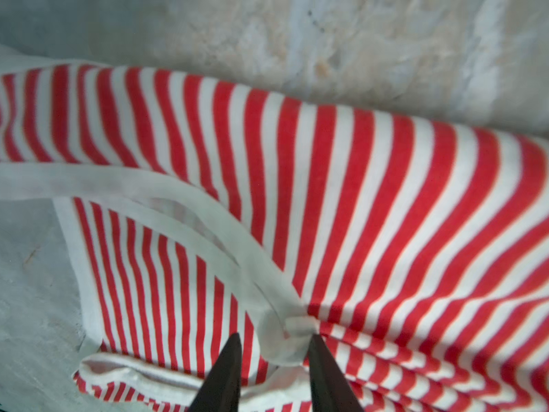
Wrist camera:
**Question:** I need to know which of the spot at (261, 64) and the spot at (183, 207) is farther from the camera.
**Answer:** The spot at (183, 207)

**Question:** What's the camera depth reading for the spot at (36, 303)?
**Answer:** 15.9 cm

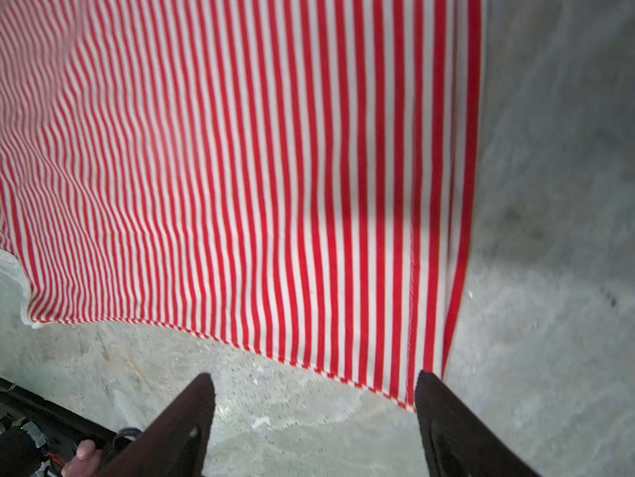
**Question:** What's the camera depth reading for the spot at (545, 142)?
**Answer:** 11.7 cm

